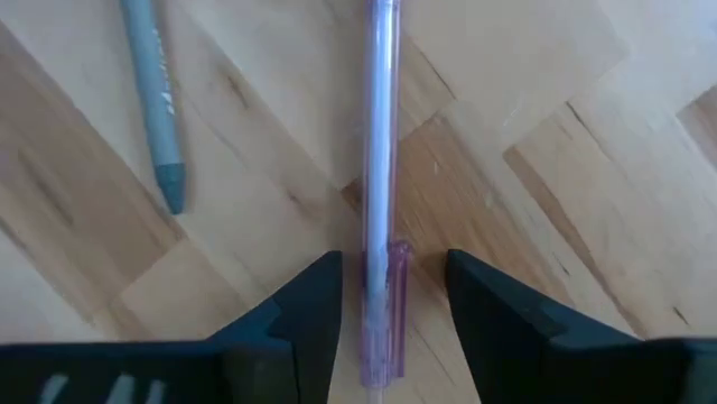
Operator: what depth is point [62, 290] at
Answer in cm. No need to be exact. Digits only.
Robot: 11
Operator: camera to the grey crayon near [155, 101] distance pls
Answer in cm. No need to be exact. Digits only.
Robot: 10
Operator: Of point [57, 357] and point [333, 91], which is a longer way from the camera?
Robot: point [333, 91]
Operator: the depth at the purple cap near [397, 320], in cm? No need to be exact. Digits only.
Robot: 11
Operator: What's the camera depth reading for point [555, 238], in cm? No need to be exact. Digits only.
Robot: 11
Operator: Quick check: how far is the purple cap near [397, 320] from the grey crayon near [155, 101], in cm? No need to be exact. Digits only.
Robot: 9
